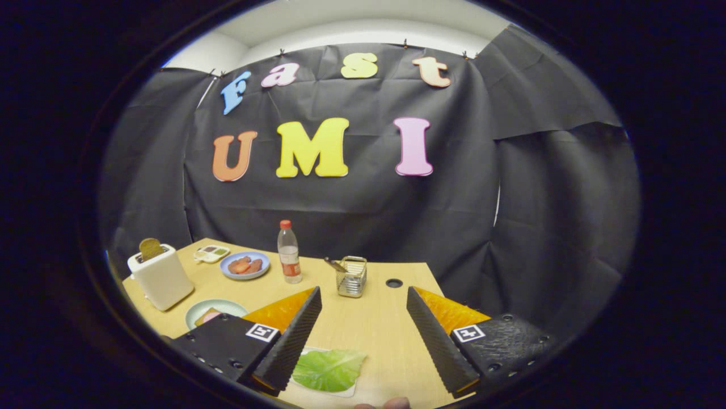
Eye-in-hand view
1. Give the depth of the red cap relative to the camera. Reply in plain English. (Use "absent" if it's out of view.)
The red cap sits about 489 mm away.
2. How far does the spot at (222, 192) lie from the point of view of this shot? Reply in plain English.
About 787 mm.
